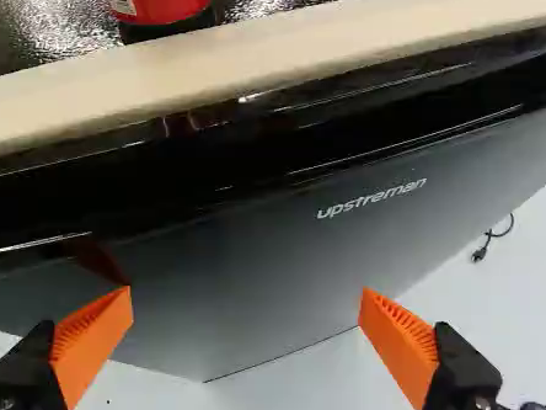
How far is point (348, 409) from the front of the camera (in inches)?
28.36

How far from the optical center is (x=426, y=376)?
0.388ft

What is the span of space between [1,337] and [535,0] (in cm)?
115.6

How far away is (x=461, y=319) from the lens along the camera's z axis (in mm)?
888

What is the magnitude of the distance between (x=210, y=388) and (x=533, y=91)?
0.788 metres

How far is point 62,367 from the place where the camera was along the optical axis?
10.4cm

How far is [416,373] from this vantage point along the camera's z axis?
125 millimetres

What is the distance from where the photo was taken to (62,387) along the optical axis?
102 mm

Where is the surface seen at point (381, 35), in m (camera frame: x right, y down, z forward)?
(0.054, -0.084, 0.160)

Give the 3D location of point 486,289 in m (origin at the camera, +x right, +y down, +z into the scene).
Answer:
(0.658, 0.267, 0.944)

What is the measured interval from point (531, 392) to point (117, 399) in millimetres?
1079

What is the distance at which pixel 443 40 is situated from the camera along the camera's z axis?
16.4 cm

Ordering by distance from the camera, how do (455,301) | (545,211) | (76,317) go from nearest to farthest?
(76,317)
(455,301)
(545,211)

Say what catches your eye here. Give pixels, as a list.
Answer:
- fridge door [271,285]
- pale strip [247,62]

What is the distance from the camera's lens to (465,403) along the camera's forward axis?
10.6 centimetres

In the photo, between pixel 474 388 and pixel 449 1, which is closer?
pixel 474 388

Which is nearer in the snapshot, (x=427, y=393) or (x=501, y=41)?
(x=427, y=393)

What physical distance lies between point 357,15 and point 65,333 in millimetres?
216
